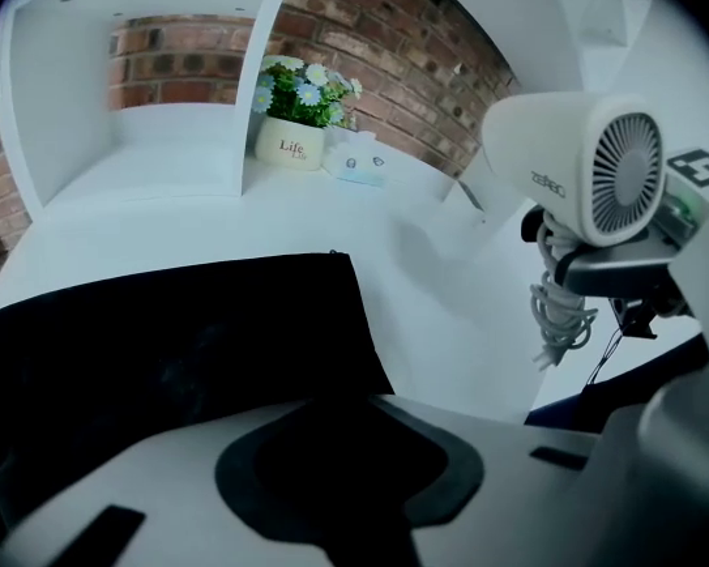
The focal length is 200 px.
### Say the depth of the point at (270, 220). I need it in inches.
approximately 8.0 in

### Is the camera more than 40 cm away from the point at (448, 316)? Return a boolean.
false

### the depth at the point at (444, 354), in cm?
approximately 18.5 cm

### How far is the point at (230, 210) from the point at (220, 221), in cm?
approximately 2.1 cm

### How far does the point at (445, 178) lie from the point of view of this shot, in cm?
approximately 61.4 cm

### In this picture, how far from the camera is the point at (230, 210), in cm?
approximately 18.8 cm

